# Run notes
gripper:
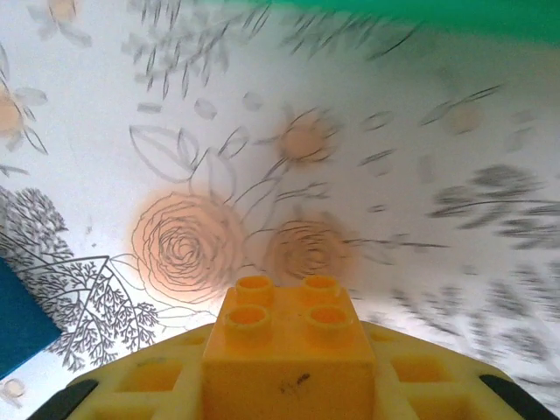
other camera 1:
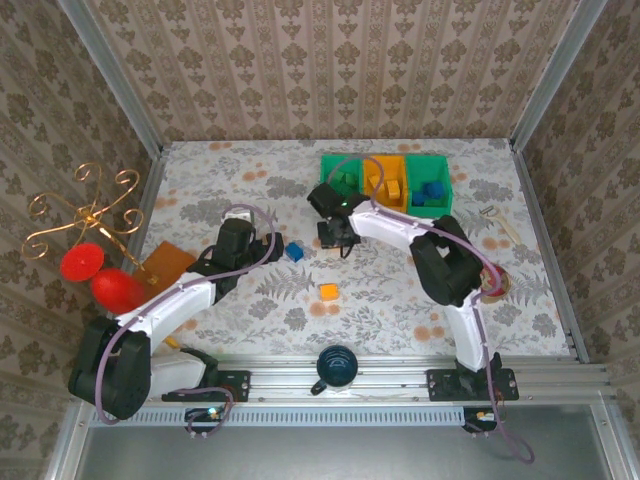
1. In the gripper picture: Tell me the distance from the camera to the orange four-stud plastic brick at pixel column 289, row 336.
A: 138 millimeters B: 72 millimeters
B
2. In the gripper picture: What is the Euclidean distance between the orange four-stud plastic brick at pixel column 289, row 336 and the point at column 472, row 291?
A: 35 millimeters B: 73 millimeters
B
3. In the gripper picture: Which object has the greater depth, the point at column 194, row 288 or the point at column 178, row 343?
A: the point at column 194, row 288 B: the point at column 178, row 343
A
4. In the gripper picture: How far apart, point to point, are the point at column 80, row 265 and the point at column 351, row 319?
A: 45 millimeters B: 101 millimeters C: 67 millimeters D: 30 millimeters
B
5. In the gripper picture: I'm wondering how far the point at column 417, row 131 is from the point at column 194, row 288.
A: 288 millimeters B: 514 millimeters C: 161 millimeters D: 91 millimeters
D
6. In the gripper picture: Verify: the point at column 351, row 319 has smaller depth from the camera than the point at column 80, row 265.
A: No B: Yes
B
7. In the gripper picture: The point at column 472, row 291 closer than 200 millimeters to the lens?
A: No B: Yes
B
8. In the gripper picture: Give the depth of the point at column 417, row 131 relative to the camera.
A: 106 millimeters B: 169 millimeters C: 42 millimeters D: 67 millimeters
A
